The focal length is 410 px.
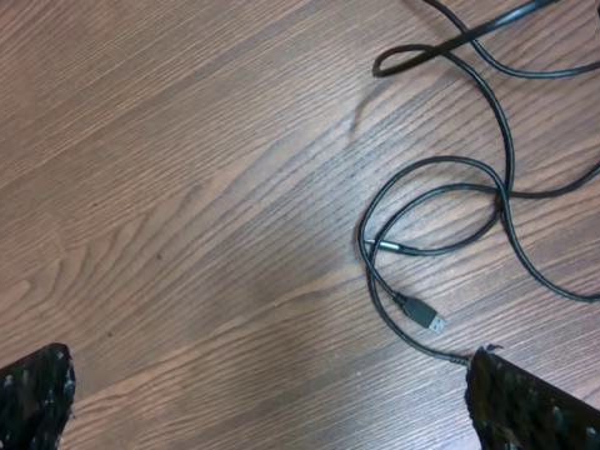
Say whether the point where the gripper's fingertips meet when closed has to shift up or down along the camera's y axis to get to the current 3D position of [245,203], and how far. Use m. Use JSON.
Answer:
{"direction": "up", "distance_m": 0.053}

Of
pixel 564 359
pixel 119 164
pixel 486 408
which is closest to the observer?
pixel 486 408

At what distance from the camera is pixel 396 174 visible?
1.113ft

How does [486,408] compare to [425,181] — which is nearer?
[486,408]

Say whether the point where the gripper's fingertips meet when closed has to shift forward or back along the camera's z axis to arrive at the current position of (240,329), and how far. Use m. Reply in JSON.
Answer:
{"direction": "forward", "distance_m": 0.250}

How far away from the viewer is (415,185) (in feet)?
1.108

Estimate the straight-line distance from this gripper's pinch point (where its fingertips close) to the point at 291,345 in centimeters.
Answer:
25.5

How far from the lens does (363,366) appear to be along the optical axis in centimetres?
33.6

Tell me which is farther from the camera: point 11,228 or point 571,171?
point 11,228

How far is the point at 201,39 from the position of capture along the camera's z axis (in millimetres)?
357

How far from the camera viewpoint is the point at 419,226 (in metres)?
0.337

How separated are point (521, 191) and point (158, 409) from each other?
35.5 centimetres

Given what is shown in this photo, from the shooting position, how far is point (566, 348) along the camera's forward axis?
325 millimetres

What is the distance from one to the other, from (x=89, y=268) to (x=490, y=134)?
36.3cm

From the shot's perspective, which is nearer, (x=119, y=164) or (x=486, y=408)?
(x=486, y=408)

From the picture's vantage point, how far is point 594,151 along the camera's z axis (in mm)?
328

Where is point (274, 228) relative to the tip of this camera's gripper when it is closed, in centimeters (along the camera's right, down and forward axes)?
(-1.6, -3.1, 25.1)

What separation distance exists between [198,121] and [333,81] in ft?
0.400

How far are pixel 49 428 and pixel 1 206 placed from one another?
373 millimetres

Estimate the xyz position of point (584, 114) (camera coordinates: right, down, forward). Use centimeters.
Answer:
(22.3, -8.7, 33.0)

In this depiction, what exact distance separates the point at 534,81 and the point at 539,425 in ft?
1.091

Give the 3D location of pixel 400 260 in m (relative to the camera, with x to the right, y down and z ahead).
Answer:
(0.081, 0.029, 0.337)

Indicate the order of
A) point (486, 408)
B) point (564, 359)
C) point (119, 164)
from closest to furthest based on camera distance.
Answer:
1. point (486, 408)
2. point (564, 359)
3. point (119, 164)

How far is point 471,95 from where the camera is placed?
0.337m

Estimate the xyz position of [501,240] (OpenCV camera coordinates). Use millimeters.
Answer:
(160, 12, 331)

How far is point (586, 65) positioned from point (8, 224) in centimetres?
51.9

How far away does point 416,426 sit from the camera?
1.086 ft
